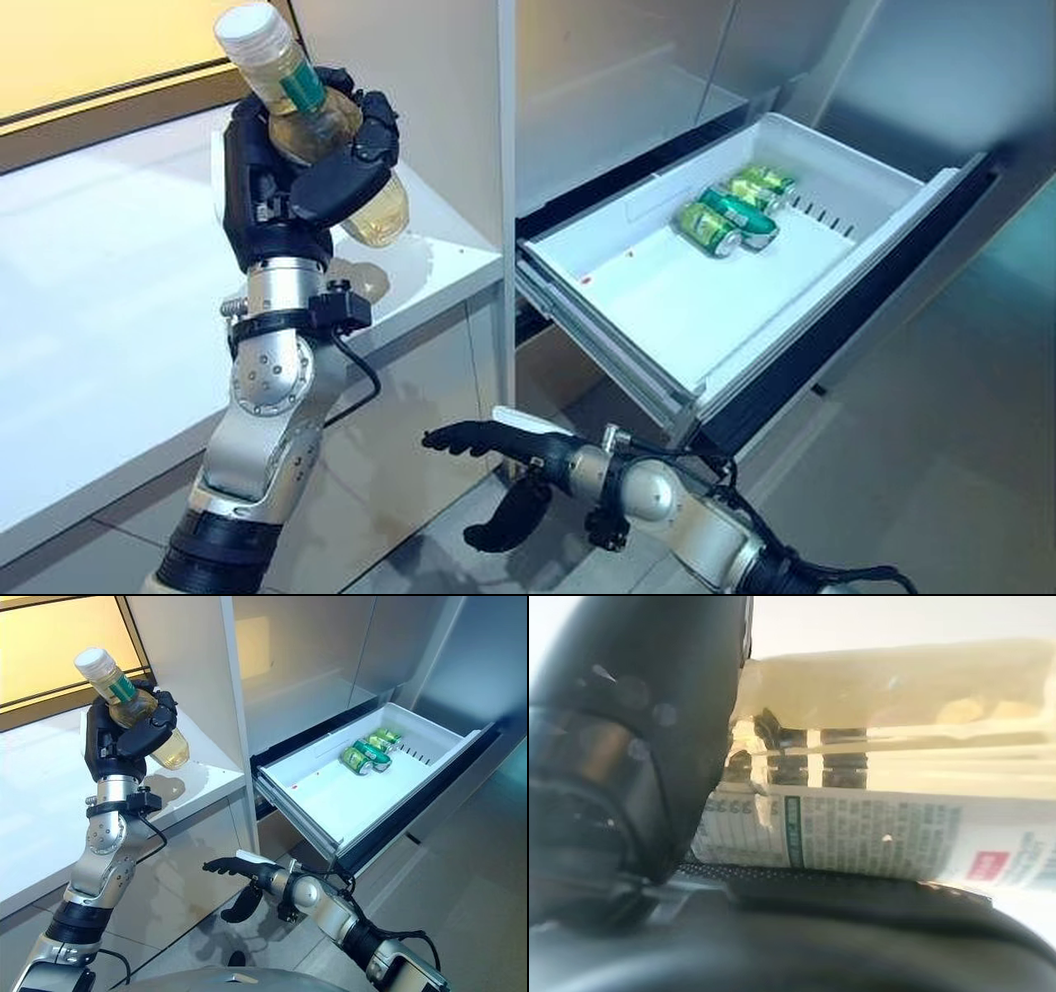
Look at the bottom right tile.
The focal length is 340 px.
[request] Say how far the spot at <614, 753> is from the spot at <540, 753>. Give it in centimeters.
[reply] Around 0.9cm.
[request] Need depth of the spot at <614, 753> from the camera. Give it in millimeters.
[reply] Around 42mm.
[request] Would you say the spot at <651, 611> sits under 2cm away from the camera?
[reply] No.
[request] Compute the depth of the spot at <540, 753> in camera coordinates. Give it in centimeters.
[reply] Around 3.9cm.
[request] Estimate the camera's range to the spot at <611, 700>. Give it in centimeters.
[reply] Around 4.3cm.
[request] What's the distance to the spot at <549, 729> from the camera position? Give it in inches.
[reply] Around 1.6in.
